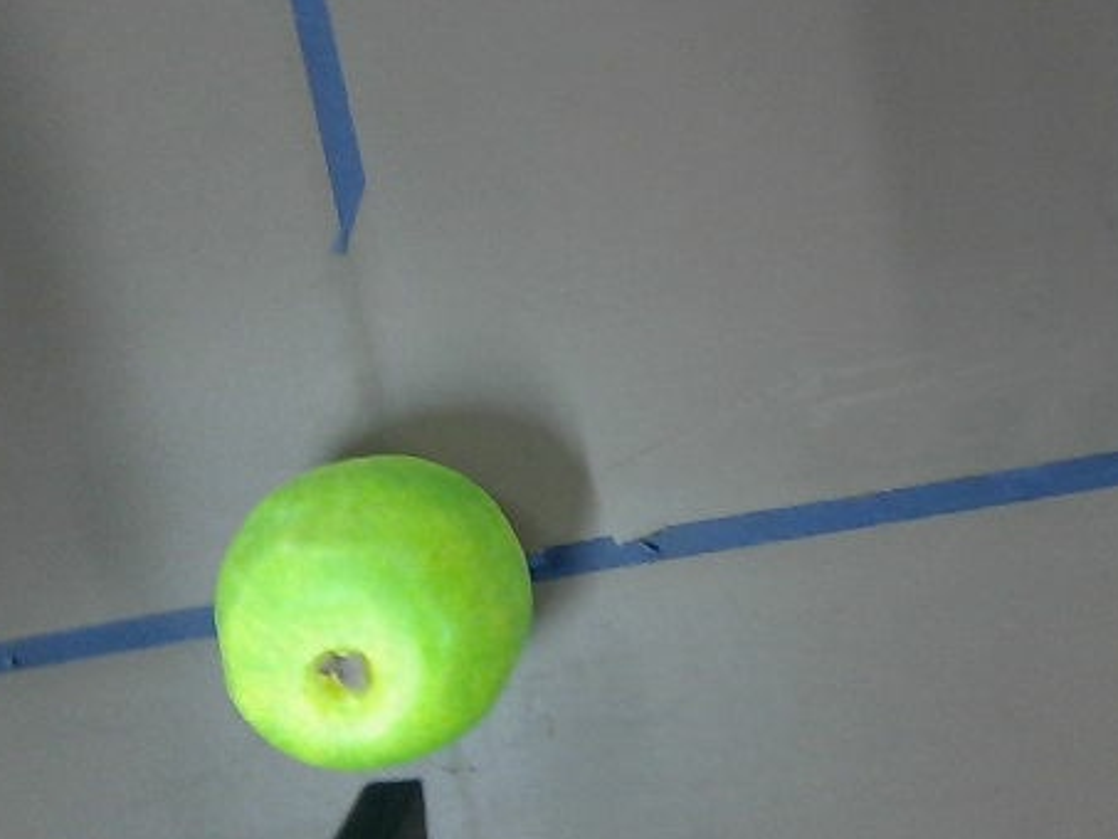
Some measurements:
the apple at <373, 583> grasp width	0.077 metres
